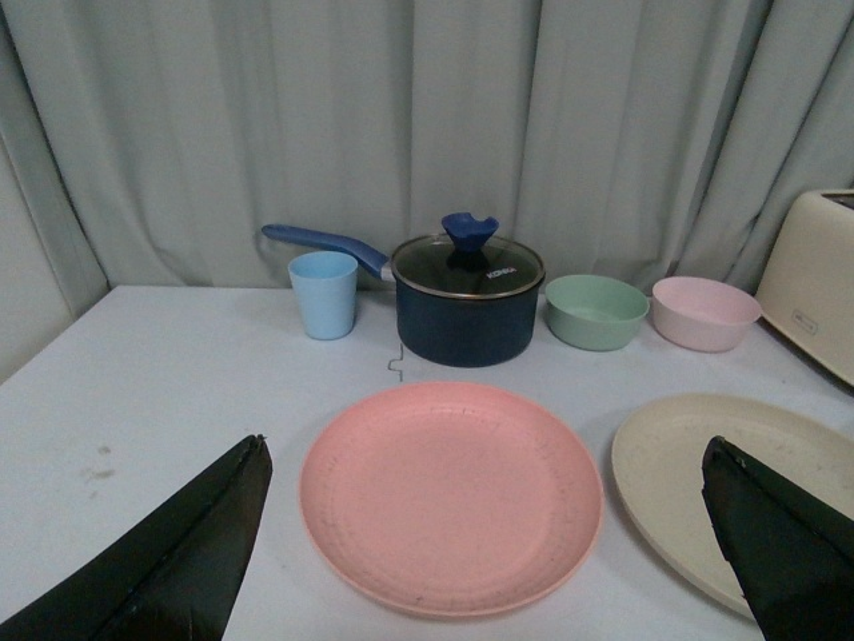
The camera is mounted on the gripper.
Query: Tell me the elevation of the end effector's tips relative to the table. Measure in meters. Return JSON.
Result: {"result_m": 0.263}
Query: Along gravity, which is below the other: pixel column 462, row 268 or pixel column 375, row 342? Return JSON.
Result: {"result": "pixel column 375, row 342"}
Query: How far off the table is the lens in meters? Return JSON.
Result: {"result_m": 0.333}
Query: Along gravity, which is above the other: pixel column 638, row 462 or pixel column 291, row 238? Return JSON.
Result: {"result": "pixel column 291, row 238"}
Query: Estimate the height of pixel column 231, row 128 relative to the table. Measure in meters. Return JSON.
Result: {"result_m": 0.221}
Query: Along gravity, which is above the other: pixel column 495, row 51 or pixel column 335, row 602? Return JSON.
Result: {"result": "pixel column 495, row 51"}
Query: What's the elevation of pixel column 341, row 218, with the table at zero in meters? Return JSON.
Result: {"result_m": 0.116}
